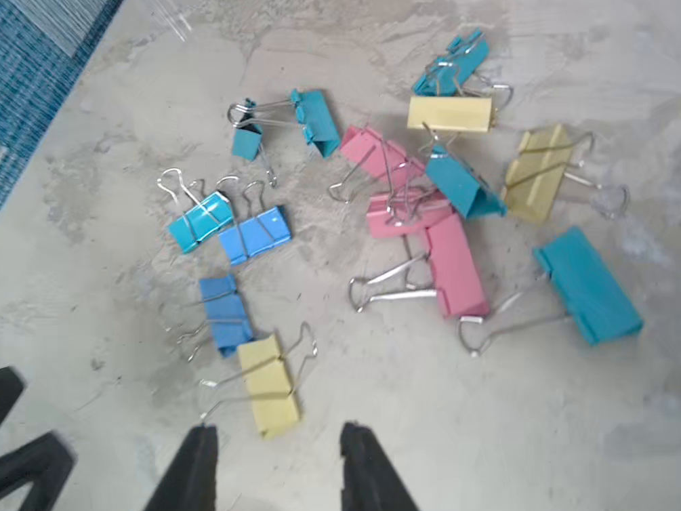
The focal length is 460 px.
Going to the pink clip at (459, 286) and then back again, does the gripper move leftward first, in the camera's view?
No.
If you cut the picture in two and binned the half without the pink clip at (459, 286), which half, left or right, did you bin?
Left.
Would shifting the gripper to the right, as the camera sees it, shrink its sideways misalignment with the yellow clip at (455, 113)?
Yes.
